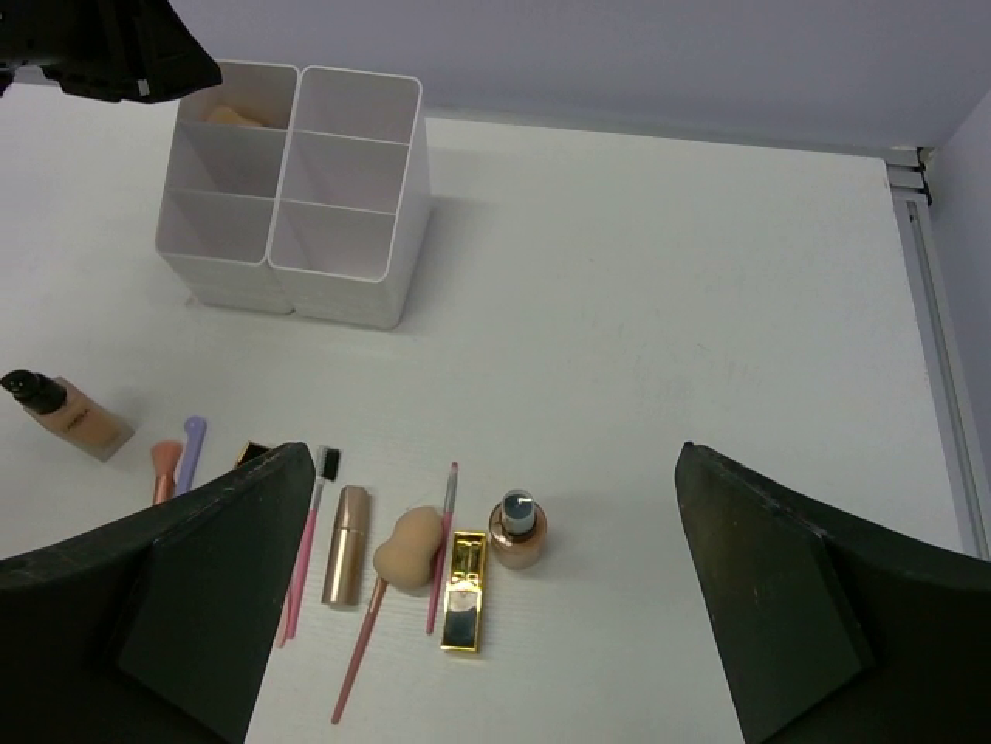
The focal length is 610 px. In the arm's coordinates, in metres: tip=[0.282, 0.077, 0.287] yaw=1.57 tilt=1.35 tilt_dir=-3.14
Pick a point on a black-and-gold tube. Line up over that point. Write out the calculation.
Black-and-gold tube: at (462, 608)
Going straight down, the gripper lands at: (506, 610)
Offset right in the image: about -0.028 m
Offset up in the image: about -0.001 m
Image right, in the arm's axes = (cos(yaw), sin(yaw)) = (cos(1.57), sin(1.57)) = (0.001, 1.000)
Image up, in the arm's axes = (-sin(yaw), cos(yaw)) = (-1.000, 0.001)
Move = offset right * image right + offset up * image up = -0.028 * (0.001, 1.000) + (-0.001) * (-1.000, 0.001) = (0.001, -0.028) m
Goal = tip + move = (0.282, 0.077) + (0.001, -0.028) = (0.283, 0.049) m
Distance to move = sqrt(0.001^2 + (-0.028)^2) = 0.028 m
Already lined up (within 0.02 m)? 0.028 >= 0.02, so no
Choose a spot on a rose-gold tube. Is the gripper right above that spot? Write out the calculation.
Rose-gold tube: at (347, 543)
Going straight down, the gripper lands at: (506, 610)
Offset right in the image: about -0.107 m
Offset up in the image: about 0.041 m
Image right, in the arm's axes = (cos(yaw), sin(yaw)) = (cos(1.57), sin(1.57)) = (0.001, 1.000)
Image up, in the arm's axes = (-sin(yaw), cos(yaw)) = (-1.000, 0.001)
Move = offset right * image right + offset up * image up = -0.107 * (0.001, 1.000) + 0.041 * (-1.000, 0.001) = (-0.041, -0.107) m
Goal = tip + move = (0.282, 0.077) + (-0.041, -0.107) = (0.241, -0.030) m
Distance to move = sqrt((-0.041)^2 + (-0.107)^2) = 0.115 m
Lined up (within 0.02 m)? 0.115 >= 0.02, so no
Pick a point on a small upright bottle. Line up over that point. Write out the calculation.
Small upright bottle: at (516, 527)
Going straight down, the gripper lands at: (506, 610)
Offset right in the image: about 0.007 m
Offset up in the image: about 0.035 m
Image right, in the arm's axes = (cos(yaw), sin(yaw)) = (cos(1.57), sin(1.57)) = (0.001, 1.000)
Image up, in the arm's axes = (-sin(yaw), cos(yaw)) = (-1.000, 0.001)
Move = offset right * image right + offset up * image up = 0.007 * (0.001, 1.000) + 0.035 * (-1.000, 0.001) = (-0.035, 0.007) m
Goal = tip + move = (0.282, 0.077) + (-0.035, 0.007) = (0.247, 0.084) m
Distance to move = sqrt((-0.035)^2 + 0.007^2) = 0.036 m
Already lined up (within 0.02 m)? 0.036 >= 0.02, so no
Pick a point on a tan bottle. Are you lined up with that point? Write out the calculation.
Tan bottle: at (70, 416)
Going straight down, the gripper lands at: (506, 610)
Offset right in the image: about -0.298 m
Offset up in the image: about 0.116 m
Image right, in the arm's axes = (cos(yaw), sin(yaw)) = (cos(1.57), sin(1.57)) = (0.001, 1.000)
Image up, in the arm's axes = (-sin(yaw), cos(yaw)) = (-1.000, 0.001)
Move = offset right * image right + offset up * image up = -0.298 * (0.001, 1.000) + 0.116 * (-1.000, 0.001) = (-0.116, -0.298) m
Goal = tip + move = (0.282, 0.077) + (-0.116, -0.298) = (0.166, -0.221) m
Distance to move = sqrt((-0.116)^2 + (-0.298)^2) = 0.320 m
Lined up (within 0.02 m)? 0.320 >= 0.02, so no
